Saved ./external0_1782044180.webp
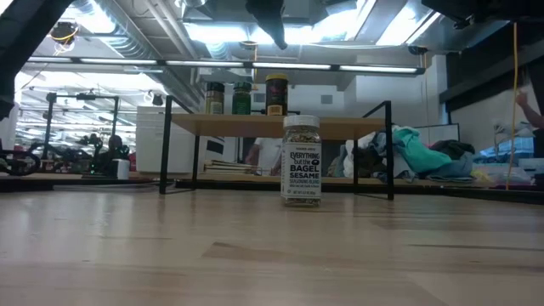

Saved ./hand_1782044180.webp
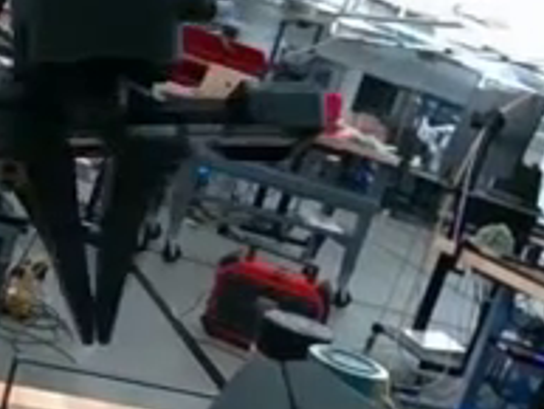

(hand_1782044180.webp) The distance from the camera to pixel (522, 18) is 5.43 metres.
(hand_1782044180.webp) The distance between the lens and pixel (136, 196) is 0.34 metres.
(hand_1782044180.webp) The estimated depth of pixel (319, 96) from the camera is 0.36 metres.
